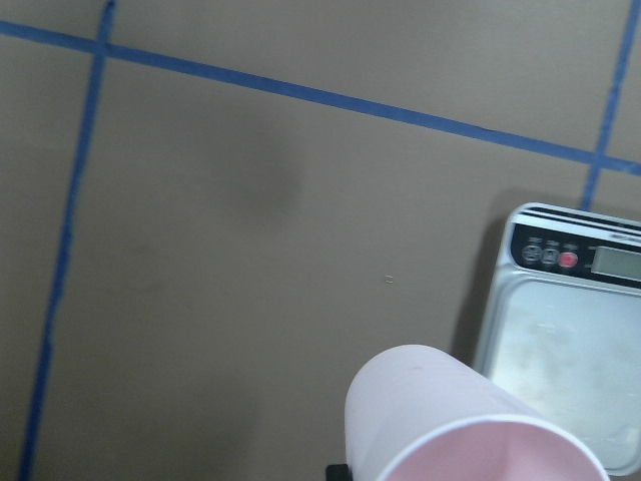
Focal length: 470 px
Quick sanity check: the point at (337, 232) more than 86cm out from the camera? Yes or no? no
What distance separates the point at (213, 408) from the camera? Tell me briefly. The point at (213, 408) sits 39cm from the camera.
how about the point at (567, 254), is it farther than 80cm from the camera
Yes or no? no
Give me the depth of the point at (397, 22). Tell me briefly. Looking through the camera, the point at (397, 22) is about 36cm away.
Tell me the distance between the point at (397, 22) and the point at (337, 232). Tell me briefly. The straight-line distance between the point at (397, 22) and the point at (337, 232) is 17cm.
